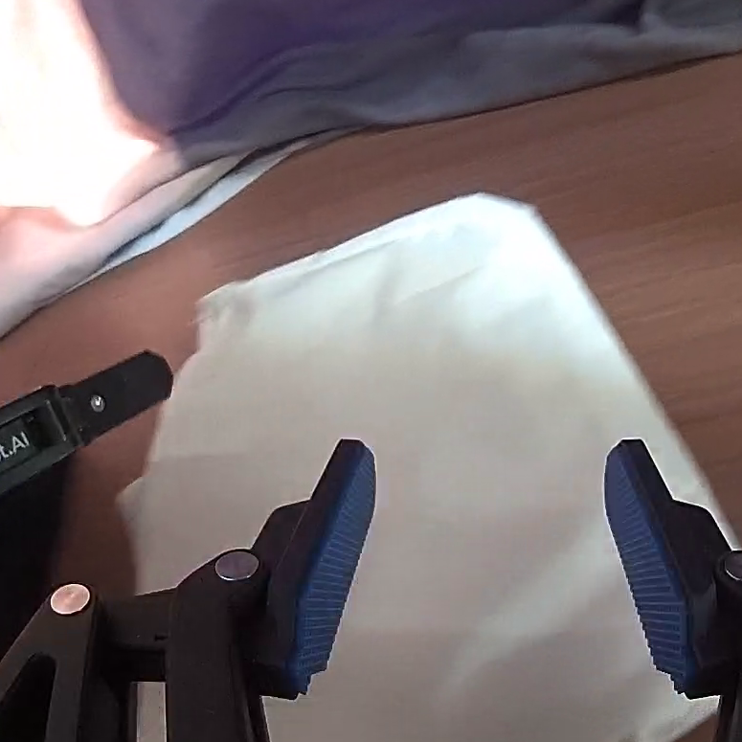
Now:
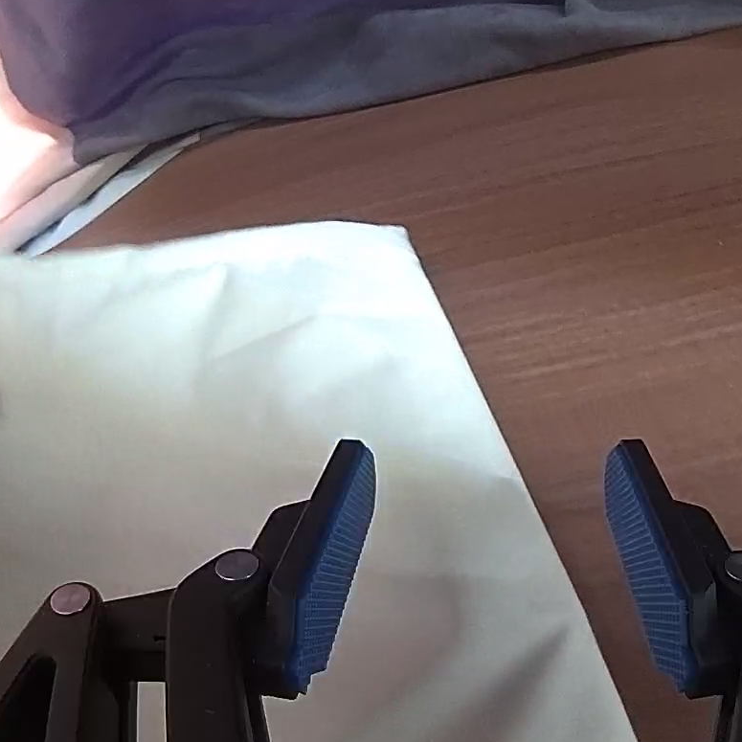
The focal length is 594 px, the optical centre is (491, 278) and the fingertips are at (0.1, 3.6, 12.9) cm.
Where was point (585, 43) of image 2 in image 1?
[658, 56]
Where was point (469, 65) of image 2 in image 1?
[559, 77]
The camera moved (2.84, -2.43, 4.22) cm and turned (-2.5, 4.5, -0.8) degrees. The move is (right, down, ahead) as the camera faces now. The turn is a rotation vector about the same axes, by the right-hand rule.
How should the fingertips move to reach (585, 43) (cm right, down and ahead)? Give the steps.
Same point in image 1: (658, 56)
Lens distortion: too large to triangulate
Depth by eye: about 29.4 cm
Right of the camera: about 5.0 cm
Down from the camera: about -12.5 cm
Offset = (right, down, depth) - fingertips = (5.0, -12.5, 29.4) - (0.1, 3.6, 12.9) = (4.9, -16.1, 16.5) cm
Is that point where the fingertips would close? no
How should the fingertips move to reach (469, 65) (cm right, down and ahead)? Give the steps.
Same point in image 1: (559, 77)
Lens distortion: too large to triangulate
Depth by eye: about 30.4 cm
Right of the camera: about -1.2 cm
Down from the camera: about -11.4 cm
Offset = (right, down, depth) - fingertips = (-1.2, -11.4, 30.4) - (0.1, 3.6, 12.9) = (-1.3, -15.0, 17.5) cm
Is that point where the fingertips would close? no
